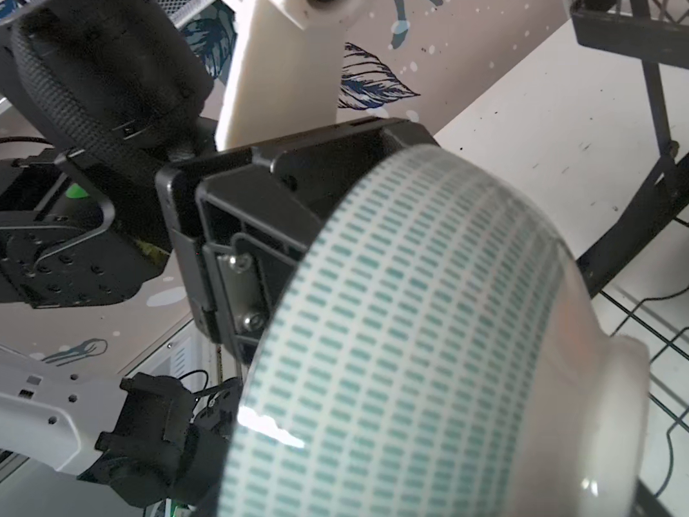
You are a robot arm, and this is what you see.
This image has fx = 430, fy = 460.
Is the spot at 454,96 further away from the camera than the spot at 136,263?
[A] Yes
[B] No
A
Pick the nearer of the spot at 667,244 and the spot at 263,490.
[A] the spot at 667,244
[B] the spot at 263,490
B
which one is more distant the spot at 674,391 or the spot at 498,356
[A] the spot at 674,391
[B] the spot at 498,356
A
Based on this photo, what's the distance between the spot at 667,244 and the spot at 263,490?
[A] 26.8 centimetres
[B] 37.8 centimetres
B
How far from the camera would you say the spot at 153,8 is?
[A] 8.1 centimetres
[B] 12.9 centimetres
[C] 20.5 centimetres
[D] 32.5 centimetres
C
